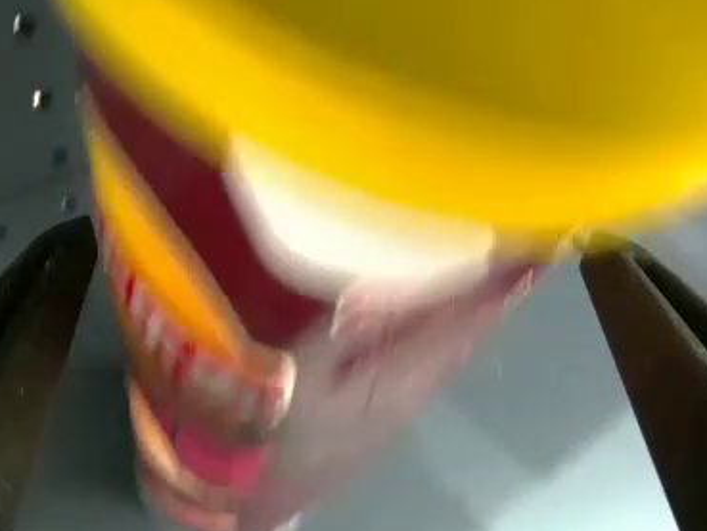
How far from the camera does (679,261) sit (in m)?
0.308

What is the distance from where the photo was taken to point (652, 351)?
10.6cm

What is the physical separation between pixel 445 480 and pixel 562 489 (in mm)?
44

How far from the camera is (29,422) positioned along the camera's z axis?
90 mm

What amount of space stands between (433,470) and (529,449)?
1.54 inches

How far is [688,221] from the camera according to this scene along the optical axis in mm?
324

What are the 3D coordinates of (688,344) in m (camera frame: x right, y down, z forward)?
(0.048, 0.012, 0.098)

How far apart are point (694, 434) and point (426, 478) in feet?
0.445

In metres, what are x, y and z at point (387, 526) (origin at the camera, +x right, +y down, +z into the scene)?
(0.010, 0.086, 0.209)

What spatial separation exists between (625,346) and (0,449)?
10.0cm

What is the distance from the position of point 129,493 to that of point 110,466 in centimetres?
1.1

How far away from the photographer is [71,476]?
19.2cm

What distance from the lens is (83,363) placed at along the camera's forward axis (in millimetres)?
214

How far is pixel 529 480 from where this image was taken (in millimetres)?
231

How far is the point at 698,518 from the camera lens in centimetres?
9.5

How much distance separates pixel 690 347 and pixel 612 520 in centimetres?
16.1

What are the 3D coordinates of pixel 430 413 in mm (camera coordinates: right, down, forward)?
(27, 54, 234)

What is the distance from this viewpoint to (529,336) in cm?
26.3
